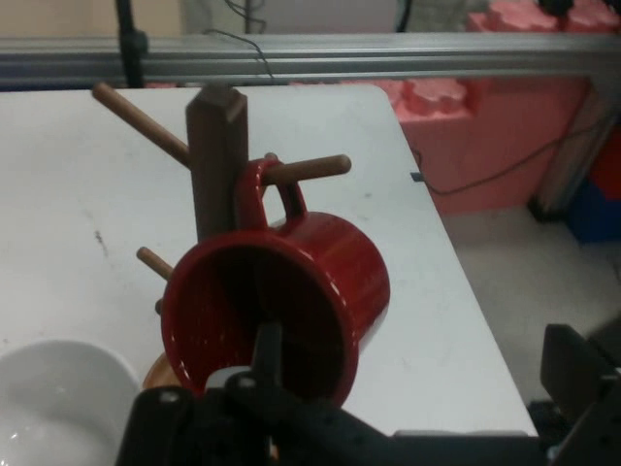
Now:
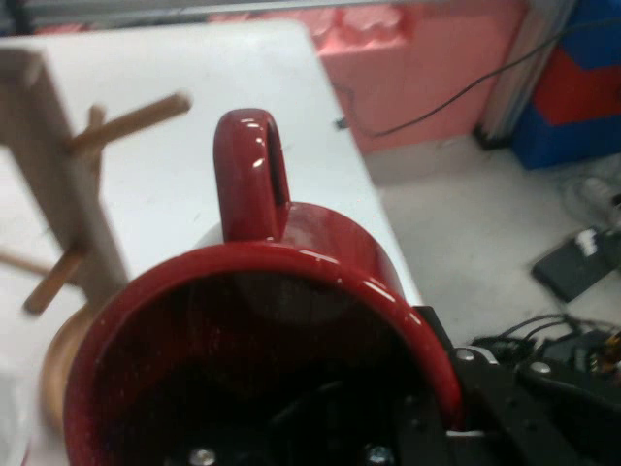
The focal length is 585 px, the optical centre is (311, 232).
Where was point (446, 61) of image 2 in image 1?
[507, 134]
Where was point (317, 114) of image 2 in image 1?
[396, 167]
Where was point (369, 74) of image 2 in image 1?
[432, 141]
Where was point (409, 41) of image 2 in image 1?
[473, 114]
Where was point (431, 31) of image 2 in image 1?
[494, 105]
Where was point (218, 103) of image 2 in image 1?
[307, 153]
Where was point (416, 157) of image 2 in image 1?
[472, 224]
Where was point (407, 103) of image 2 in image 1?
[466, 171]
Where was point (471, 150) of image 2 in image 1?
[526, 221]
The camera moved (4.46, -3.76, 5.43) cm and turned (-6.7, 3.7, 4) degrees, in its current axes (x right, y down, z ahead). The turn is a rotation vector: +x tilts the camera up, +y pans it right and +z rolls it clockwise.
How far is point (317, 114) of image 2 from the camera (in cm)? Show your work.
Match in image 1: (396, 167)
Lens distortion: small
With the camera's turn undone = (396, 167) rotated by (6.7, -3.7, -4) degrees = (352, 93)
Parallax in x = 352 − 317 = 35 px
Pixels from centre = 352 − 311 = 41 px
Depth = (focal length × move right − pixels from centre × move ahead) ÷ parallax = (585 × 4.46 − 41 × 5.43) ÷ 35 = (2609.1 − 222.63) ÷ 35 = 2386.47 ÷ 35 = 68.2 cm
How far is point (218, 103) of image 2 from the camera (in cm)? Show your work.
Match in image 1: (307, 153)
Lens distortion: small
With the camera's turn undone = (307, 153) rotated by (6.7, -3.7, -4) degrees = (261, 83)
Parallax in x = 261 − 218 = 43 px
Pixels from centre = 261 − 311 = -50 px
Depth = (focal length × move right − pixels from centre × move ahead) ÷ parallax = (585 × 4.46 − (-50) × 5.43) ÷ 43 = (2609.1 − (-271.5)) ÷ 43 = 2880.6 ÷ 43 = 67.0 cm
